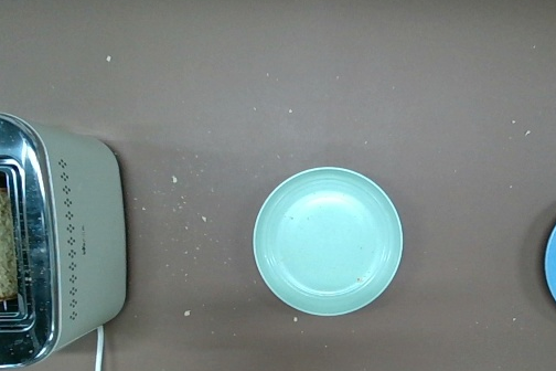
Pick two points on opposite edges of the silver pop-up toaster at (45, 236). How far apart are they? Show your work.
True size ≈ 23.0 cm
Opposite edges: (45, 126), (45, 357)
Apparent size = 357 - 126 = 231 px
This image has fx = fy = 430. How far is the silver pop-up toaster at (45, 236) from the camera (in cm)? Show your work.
Depth = focal length · true size / apparent size = 430 · 23.0 / 231 = 42.8 cm
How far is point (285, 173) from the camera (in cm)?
57.8
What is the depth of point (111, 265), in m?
0.528
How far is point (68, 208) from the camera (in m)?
0.434
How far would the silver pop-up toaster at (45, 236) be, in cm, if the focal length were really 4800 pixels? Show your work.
Depth = focal length · true size / apparent size = 4800 · 23.0 / 231 = 477.9 cm
